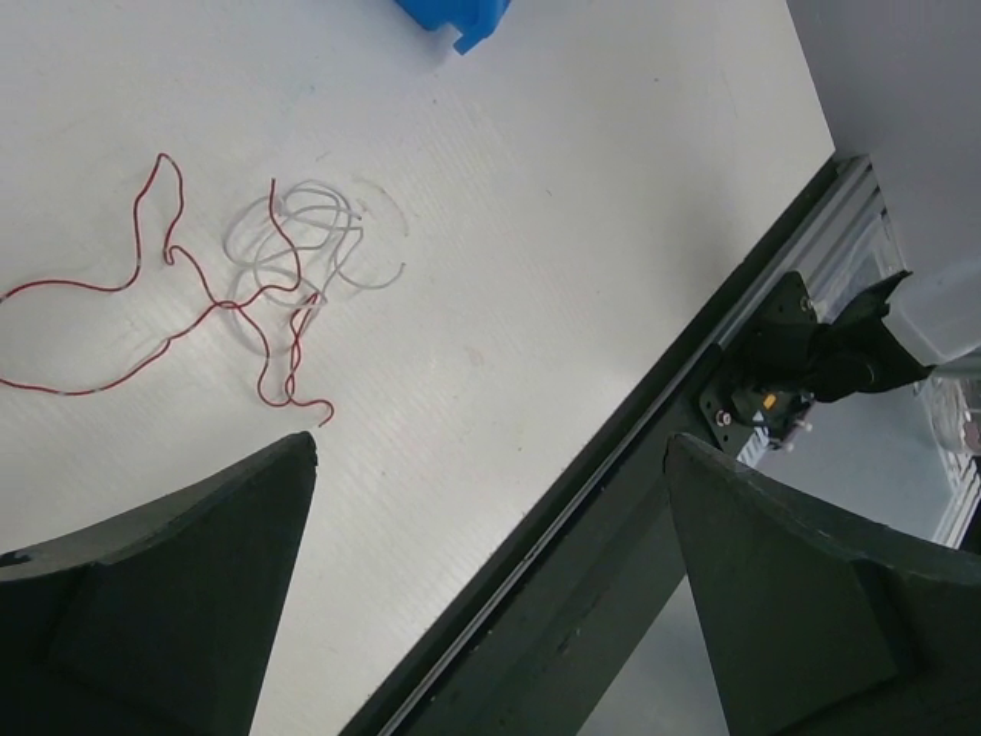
Question: Teleop check — nudging the hand 60cm forward, would it still be short of the blue divided bin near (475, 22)?
Answer: No

Question: What is the lateral distance, with direction, from the gripper tips to the blue divided bin (cm)? Use signs: + is right.
Answer: -1

